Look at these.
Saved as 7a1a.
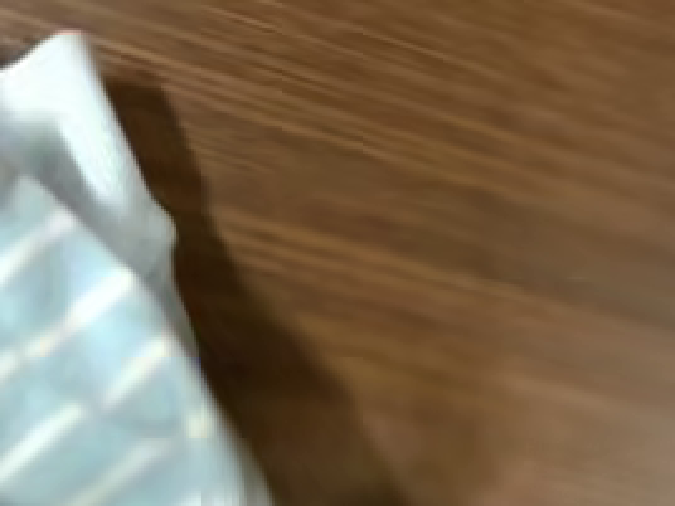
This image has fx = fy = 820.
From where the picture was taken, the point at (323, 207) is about 12.5 cm away.
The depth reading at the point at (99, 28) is 12.3 cm.
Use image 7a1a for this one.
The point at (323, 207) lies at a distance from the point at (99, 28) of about 4.3 cm.
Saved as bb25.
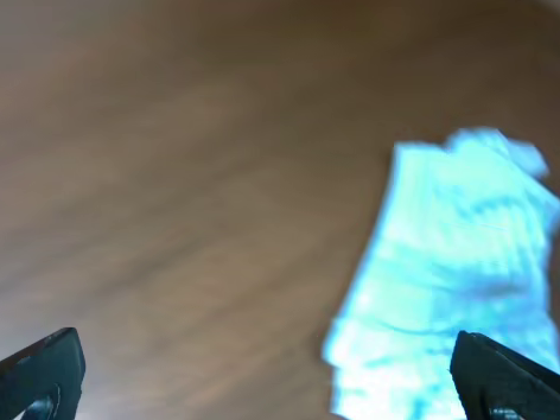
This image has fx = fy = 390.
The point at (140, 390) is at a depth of 26.3 cm.
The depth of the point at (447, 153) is 32.8 cm.
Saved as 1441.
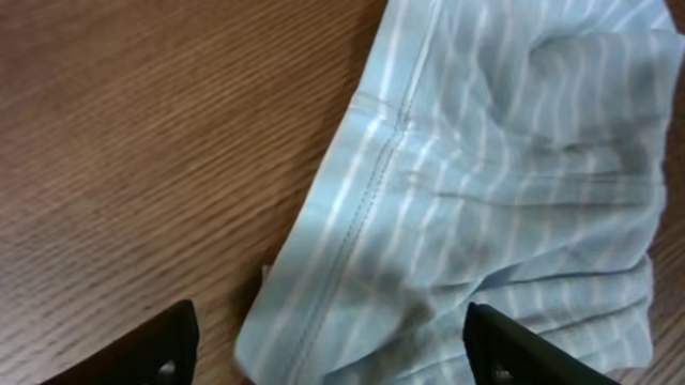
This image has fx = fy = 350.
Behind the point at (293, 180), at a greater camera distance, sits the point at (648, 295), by 2.1 cm.
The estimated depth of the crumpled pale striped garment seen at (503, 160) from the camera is 13.9 cm.
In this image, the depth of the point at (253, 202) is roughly 12.0 cm.
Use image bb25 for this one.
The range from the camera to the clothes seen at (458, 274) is 28.4 cm.
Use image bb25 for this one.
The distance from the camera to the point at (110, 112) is 36.8 cm.
